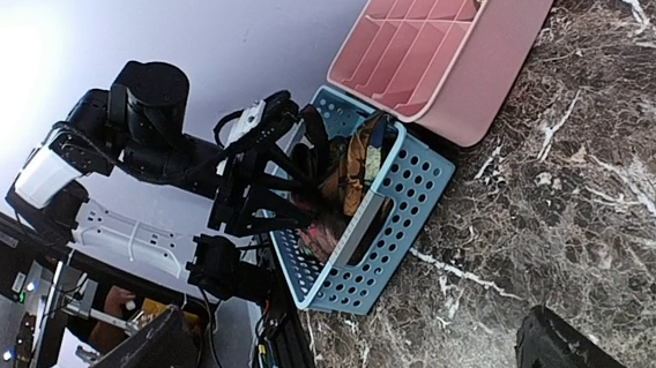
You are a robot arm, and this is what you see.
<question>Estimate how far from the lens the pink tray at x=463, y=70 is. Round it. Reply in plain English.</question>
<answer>34 centimeters or so.</answer>
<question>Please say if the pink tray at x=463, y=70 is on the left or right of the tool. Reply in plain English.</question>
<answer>That's right.</answer>
